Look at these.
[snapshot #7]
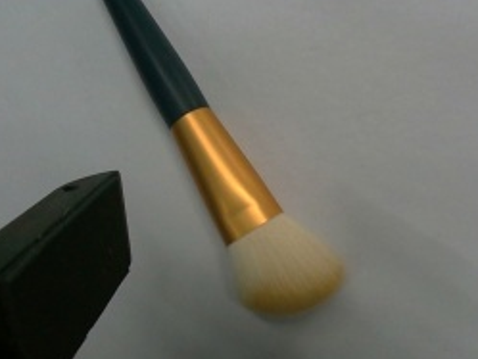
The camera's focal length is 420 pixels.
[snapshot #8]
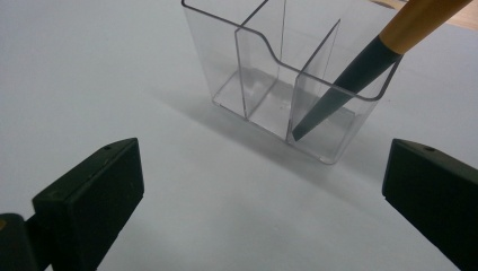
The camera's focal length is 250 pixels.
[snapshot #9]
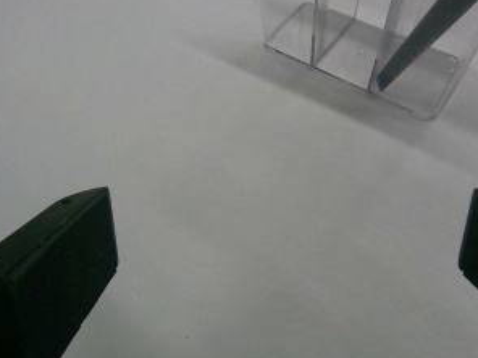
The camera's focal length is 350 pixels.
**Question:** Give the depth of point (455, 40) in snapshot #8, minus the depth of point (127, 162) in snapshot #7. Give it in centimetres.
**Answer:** 7.9 centimetres.

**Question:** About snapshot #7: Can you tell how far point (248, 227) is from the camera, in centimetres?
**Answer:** About 13.9 centimetres.

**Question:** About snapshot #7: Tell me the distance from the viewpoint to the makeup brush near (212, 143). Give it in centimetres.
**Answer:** About 14.5 centimetres.

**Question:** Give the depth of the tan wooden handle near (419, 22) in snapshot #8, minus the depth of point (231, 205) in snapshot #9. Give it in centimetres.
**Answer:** -8.7 centimetres.

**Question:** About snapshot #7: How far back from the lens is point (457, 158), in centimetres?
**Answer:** About 14.5 centimetres.

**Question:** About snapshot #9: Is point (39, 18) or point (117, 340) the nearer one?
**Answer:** Point (117, 340).

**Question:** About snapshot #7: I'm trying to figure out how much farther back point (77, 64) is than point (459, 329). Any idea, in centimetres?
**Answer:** About 3.6 centimetres.

